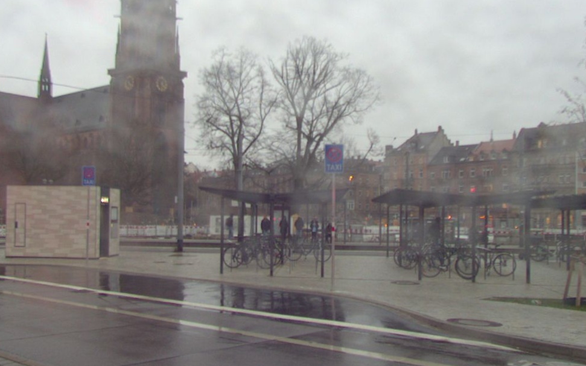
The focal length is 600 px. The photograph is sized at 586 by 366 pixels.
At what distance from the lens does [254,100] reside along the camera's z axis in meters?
69.2

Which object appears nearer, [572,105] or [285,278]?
[572,105]

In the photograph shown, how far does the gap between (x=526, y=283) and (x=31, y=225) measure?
1769cm

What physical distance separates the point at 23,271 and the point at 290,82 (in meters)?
45.8

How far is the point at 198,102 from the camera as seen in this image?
66.5 m

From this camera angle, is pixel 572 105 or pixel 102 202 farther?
pixel 102 202

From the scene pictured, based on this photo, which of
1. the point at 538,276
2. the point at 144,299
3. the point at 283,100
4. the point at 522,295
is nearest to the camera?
the point at 144,299

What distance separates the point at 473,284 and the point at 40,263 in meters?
15.8

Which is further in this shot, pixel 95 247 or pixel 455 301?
pixel 95 247

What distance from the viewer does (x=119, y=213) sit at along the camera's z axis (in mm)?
25441

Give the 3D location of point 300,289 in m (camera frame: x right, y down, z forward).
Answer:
(0.17, 2.40, 13.99)

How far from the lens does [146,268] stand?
2004cm

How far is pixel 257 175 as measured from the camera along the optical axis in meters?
64.1

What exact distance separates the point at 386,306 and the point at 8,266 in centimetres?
1414

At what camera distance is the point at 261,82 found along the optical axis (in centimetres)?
6719

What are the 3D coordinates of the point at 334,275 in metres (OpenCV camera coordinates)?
(1.24, 2.78, 18.54)

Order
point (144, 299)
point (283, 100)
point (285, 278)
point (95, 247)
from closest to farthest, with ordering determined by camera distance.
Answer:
point (144, 299) → point (285, 278) → point (95, 247) → point (283, 100)

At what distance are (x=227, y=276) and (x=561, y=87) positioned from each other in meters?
9.93

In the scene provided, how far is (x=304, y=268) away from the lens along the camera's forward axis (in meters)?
21.2

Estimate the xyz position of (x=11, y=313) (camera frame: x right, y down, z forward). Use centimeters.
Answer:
(-1089, 492, 2253)

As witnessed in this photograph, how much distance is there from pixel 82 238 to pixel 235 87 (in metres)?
47.1

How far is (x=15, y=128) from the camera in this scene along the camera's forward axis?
7353 cm

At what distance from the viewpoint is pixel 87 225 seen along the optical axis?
22.7m
